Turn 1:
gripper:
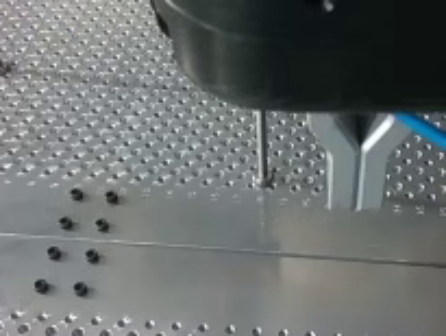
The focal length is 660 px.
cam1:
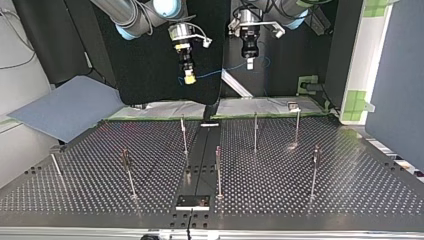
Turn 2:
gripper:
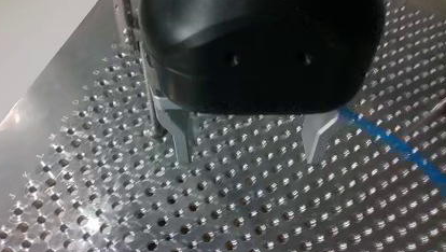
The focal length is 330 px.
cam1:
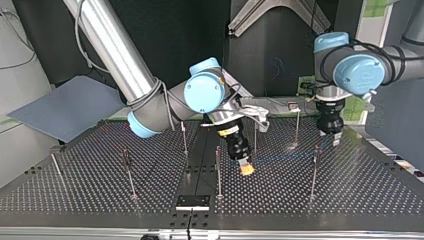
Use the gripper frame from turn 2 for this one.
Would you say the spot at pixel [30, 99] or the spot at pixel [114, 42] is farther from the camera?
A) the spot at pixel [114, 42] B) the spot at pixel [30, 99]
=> A
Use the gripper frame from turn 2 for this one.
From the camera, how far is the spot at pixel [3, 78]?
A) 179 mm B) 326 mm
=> B
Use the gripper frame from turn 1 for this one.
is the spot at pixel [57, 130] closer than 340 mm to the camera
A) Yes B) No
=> B
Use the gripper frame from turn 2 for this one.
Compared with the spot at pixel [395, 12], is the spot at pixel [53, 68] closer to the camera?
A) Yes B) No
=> A
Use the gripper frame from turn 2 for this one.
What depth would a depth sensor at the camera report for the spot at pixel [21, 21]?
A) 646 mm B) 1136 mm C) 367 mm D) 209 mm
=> C
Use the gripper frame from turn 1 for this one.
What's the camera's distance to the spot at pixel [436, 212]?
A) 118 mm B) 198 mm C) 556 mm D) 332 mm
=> C
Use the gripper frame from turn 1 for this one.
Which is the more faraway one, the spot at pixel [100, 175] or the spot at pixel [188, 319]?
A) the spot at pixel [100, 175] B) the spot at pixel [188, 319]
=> A
